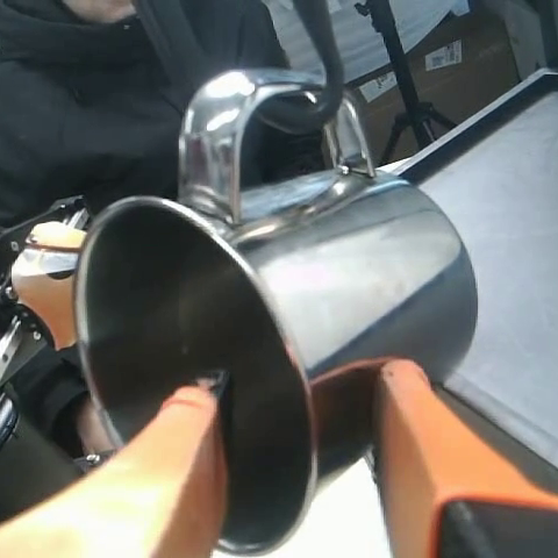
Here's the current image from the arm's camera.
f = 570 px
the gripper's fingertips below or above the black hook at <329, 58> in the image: Below.
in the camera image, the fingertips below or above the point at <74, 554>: Above.
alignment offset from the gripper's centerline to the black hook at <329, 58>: Right 0.2 inches, up 2.7 inches.
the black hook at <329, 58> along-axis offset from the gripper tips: 1.1 inches.
